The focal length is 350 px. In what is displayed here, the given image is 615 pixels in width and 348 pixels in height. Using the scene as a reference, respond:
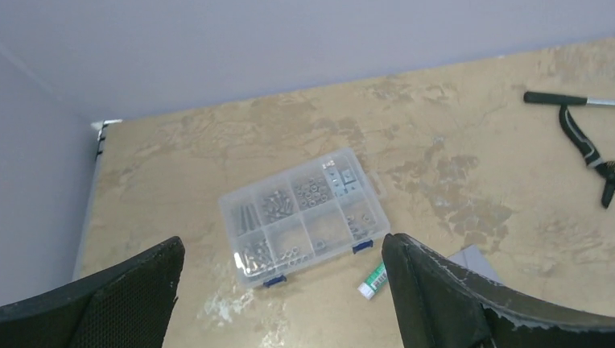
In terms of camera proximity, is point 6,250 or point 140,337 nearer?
point 140,337

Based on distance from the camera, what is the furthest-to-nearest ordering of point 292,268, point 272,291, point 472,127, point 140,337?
point 472,127 > point 272,291 > point 292,268 > point 140,337

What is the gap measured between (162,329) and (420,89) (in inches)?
21.36

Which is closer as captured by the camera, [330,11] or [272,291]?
[272,291]

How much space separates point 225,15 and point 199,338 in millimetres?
432

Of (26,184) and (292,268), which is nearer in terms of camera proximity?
(292,268)

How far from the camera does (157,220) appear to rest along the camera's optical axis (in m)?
0.527

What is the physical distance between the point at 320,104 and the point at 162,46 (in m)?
0.257

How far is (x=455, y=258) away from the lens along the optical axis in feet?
1.420

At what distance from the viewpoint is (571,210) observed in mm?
444

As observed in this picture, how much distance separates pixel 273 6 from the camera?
471mm

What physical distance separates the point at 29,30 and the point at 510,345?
24.71 inches

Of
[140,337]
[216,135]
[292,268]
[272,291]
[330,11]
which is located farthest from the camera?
[216,135]

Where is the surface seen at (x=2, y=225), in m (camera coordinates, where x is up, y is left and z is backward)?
(-0.067, 0.401, -0.448)

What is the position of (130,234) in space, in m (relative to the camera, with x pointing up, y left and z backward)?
(-0.093, 0.269, -0.522)

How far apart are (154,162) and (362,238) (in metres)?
0.370

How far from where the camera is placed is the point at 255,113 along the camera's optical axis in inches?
23.33

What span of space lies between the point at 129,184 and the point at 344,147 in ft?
1.171

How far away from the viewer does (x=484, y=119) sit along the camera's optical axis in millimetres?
524

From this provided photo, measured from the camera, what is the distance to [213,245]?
0.495 metres

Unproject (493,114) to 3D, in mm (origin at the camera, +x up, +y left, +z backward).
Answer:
(90, -283, -525)

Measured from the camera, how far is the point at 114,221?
1.759 feet

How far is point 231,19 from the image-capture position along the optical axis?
48.4cm
